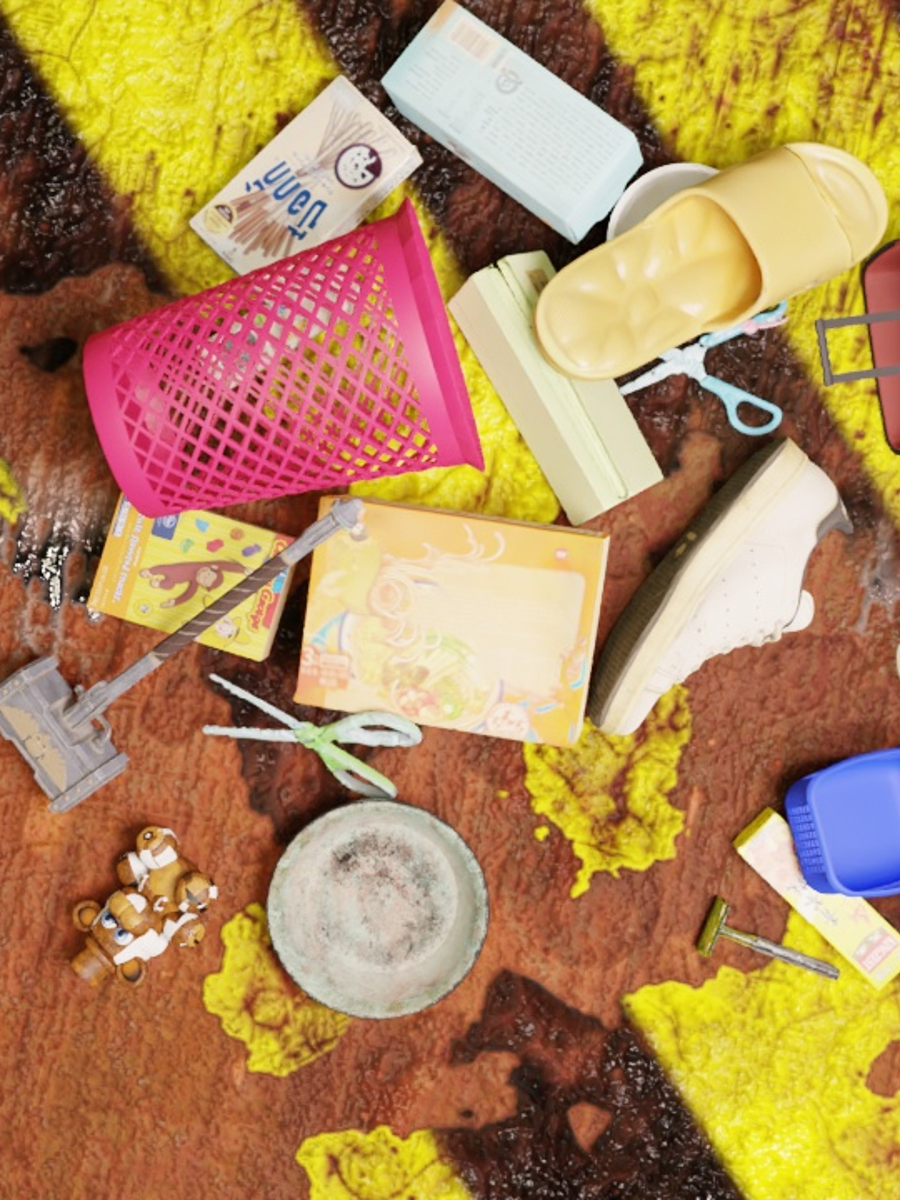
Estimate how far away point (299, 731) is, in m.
1.04
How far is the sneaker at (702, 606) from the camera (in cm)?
107.1
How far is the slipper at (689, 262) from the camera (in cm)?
101.2
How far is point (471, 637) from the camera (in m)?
1.01
